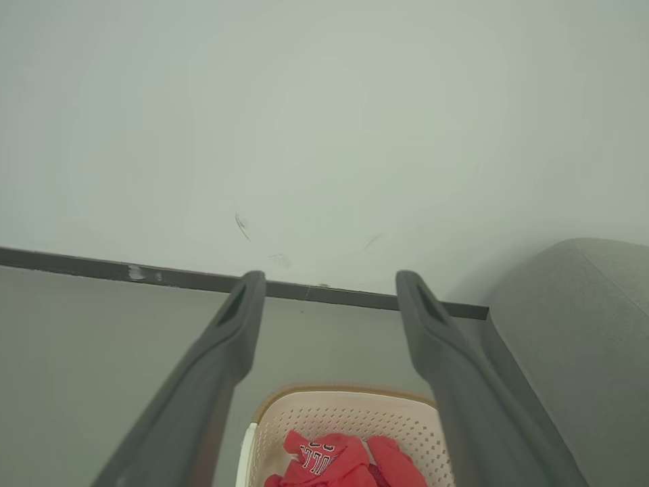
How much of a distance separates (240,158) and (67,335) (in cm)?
42.0

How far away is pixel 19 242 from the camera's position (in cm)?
63.2

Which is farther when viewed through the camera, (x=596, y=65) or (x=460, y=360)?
(x=596, y=65)

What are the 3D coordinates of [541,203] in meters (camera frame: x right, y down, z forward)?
(0.431, -0.078, 0.640)

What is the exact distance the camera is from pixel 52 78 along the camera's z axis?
0.47 meters

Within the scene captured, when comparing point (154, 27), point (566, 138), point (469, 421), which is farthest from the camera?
point (566, 138)

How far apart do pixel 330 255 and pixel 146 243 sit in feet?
1.18

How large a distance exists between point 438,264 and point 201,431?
72.3 centimetres

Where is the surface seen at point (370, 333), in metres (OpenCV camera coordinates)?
(0.102, 0.199, 0.735)

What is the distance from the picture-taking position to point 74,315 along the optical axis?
1.986 ft

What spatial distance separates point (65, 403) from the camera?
1.616 ft

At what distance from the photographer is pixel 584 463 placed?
0.47 m

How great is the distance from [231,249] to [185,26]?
1.258 feet

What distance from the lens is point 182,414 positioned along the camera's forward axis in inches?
2.59

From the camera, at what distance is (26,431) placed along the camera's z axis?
451mm

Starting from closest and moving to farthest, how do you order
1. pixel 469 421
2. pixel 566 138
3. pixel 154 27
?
1. pixel 469 421
2. pixel 154 27
3. pixel 566 138

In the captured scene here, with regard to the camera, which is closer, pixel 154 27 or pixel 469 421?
pixel 469 421

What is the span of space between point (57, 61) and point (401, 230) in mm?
613

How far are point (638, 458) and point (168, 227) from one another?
0.80 metres

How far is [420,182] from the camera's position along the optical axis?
60.0 centimetres

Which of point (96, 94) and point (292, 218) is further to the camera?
point (292, 218)

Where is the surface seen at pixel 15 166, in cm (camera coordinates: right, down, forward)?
(-50.7, -12.6, 54.1)

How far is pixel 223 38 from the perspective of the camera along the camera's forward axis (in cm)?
44.9
